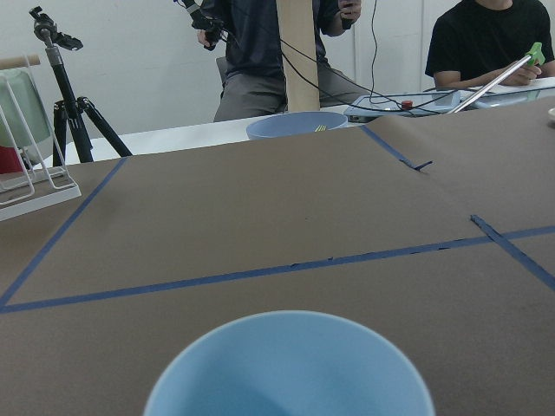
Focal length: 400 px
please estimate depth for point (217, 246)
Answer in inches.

14

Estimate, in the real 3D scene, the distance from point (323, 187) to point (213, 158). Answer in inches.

9

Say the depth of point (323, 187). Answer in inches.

18

